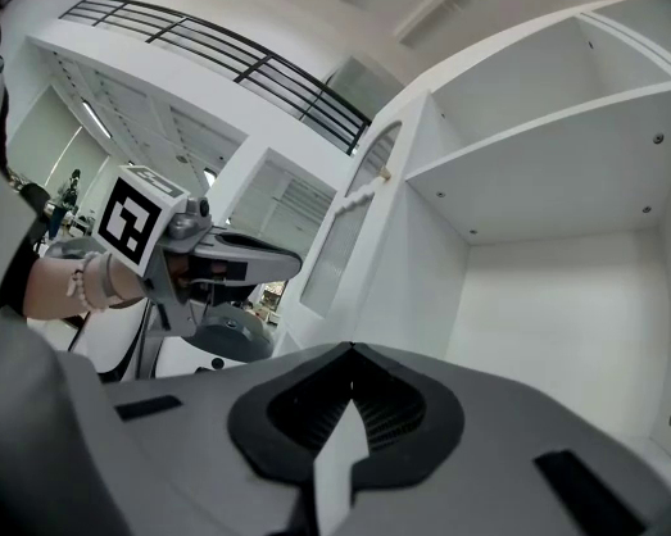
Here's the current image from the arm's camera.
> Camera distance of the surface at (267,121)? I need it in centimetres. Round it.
147 centimetres
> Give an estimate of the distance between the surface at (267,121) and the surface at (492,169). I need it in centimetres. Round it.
196 centimetres
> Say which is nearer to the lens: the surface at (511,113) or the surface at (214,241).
the surface at (214,241)
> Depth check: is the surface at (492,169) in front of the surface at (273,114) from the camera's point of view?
yes
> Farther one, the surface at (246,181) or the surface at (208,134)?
the surface at (208,134)
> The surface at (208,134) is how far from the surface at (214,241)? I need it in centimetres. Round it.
290 centimetres
